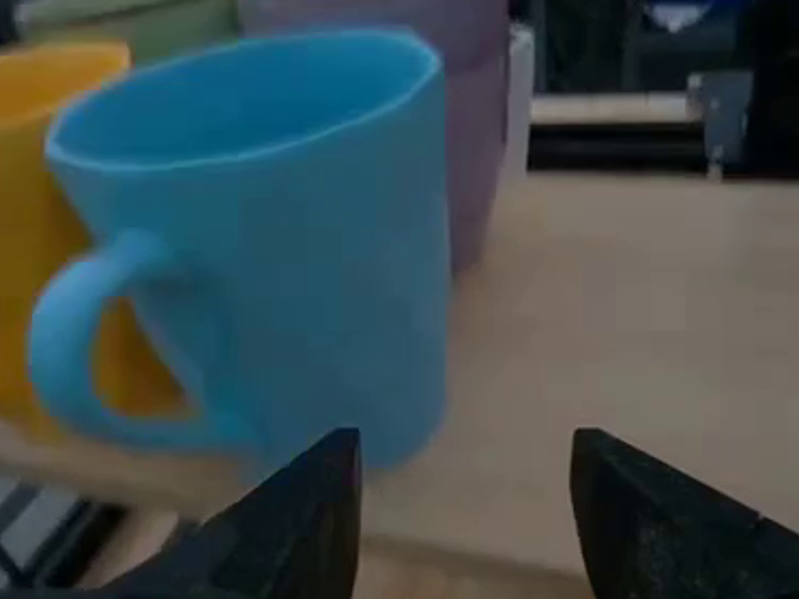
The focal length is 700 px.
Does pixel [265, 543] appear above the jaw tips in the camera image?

no

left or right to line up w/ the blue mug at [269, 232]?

left

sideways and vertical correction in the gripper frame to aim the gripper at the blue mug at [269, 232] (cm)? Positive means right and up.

-3.7, 3.1

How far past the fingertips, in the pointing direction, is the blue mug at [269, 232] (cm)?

3.3

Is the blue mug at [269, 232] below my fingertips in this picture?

no

